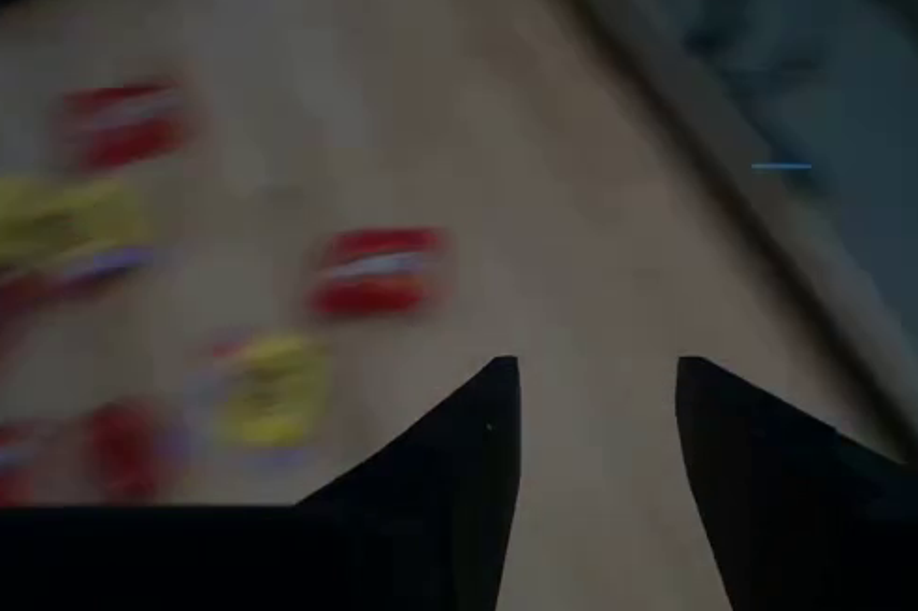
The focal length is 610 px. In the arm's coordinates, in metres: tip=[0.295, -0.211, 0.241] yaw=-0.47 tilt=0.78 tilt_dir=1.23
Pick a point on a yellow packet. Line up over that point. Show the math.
Yellow packet: pixel (277, 393)
Going straight down, the gripper lands at: (623, 493)
Error right in the image ≈ -0.210 m
Error up in the image ≈ 0.057 m
Image right, in the arm's axes = (cos(yaw), sin(yaw)) = (cos(-0.47), sin(-0.47)) = (0.892, -0.453)
Image up, in the arm's axes = (-sin(yaw), cos(yaw)) = (0.453, 0.892)
Move = error right × image right + error up × image up = -0.210 × (0.892, -0.453) + 0.057 × (0.453, 0.892) = (-0.161, 0.146) m
New position = tip + move = (0.295, -0.211) + (-0.161, 0.146) = (0.134, -0.065) m
Length of the move = √((-0.161)² + 0.146²) = 0.217 m
Lined up before the move (within 0.02 m)? 0.217 ≥ 0.02, so no
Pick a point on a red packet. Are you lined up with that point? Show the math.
Red packet: pixel (378, 262)
Going straight down, the gripper lands at: (623, 493)
Error right in the image ≈ -0.154 m
Error up in the image ≈ 0.143 m
Image right, in the arm's axes = (cos(yaw), sin(yaw)) = (cos(-0.47), sin(-0.47)) = (0.892, -0.453)
Image up, in the arm's axes = (-sin(yaw), cos(yaw)) = (0.453, 0.892)
Move = error right × image right + error up × image up = -0.154 × (0.892, -0.453) + 0.143 × (0.453, 0.892) = (-0.073, 0.197) m
New position = tip + move = (0.295, -0.211) + (-0.073, 0.197) = (0.222, -0.014) m
Length of the move = √((-0.073)² + 0.197²) = 0.210 m
Lined up (within 0.02 m)? 0.210 ≥ 0.02, so no
